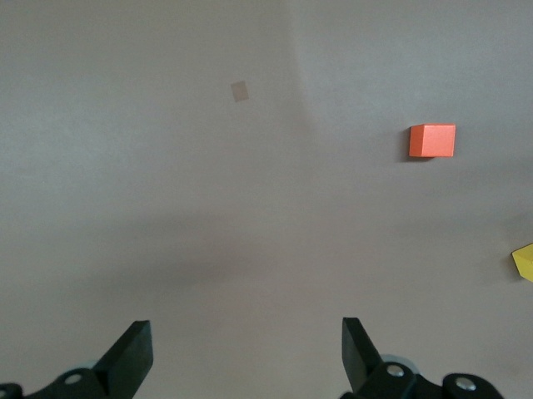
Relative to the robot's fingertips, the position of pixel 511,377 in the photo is lower.
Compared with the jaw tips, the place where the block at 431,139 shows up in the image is higher.
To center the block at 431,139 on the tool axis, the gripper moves 25.6 cm right and 13.1 cm up.
